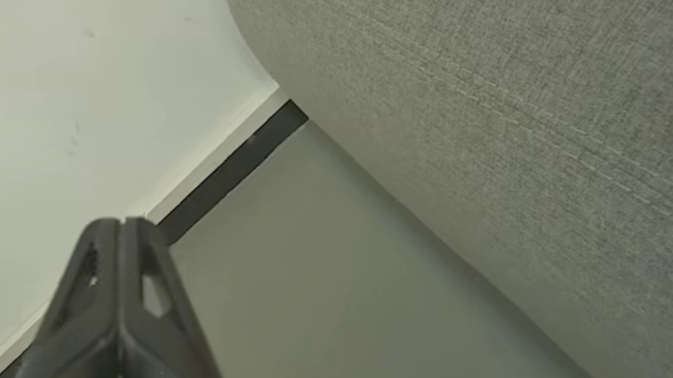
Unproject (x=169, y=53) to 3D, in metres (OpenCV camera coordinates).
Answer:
(-0.174, -0.147, 0.649)

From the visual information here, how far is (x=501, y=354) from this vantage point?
0.532m

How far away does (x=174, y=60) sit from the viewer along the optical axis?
65.5cm

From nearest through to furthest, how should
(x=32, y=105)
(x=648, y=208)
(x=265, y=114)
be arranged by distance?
(x=648, y=208), (x=32, y=105), (x=265, y=114)

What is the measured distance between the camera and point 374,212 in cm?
66.7

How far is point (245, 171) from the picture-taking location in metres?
0.770

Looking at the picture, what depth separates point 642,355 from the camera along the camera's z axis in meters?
0.246

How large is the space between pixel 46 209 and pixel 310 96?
40.8 centimetres

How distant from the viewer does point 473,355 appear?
542 mm

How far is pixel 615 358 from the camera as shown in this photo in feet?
0.867

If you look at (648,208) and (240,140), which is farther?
(240,140)

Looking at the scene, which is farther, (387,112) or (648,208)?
(387,112)

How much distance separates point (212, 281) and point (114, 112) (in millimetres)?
232

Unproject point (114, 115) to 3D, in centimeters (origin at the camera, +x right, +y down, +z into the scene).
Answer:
(-23.9, -8.3, 65.3)

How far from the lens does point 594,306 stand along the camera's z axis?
256 mm

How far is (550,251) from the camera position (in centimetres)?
26.2

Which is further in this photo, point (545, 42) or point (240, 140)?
point (240, 140)

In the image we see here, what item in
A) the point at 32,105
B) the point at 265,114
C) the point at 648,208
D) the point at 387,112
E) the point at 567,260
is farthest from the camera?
the point at 265,114

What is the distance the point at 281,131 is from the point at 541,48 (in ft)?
1.750

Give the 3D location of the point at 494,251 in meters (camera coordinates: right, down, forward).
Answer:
(0.068, 0.028, 0.306)

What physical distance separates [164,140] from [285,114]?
0.146 metres

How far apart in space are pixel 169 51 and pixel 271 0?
0.280 m

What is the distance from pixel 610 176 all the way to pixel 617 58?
3.7 centimetres
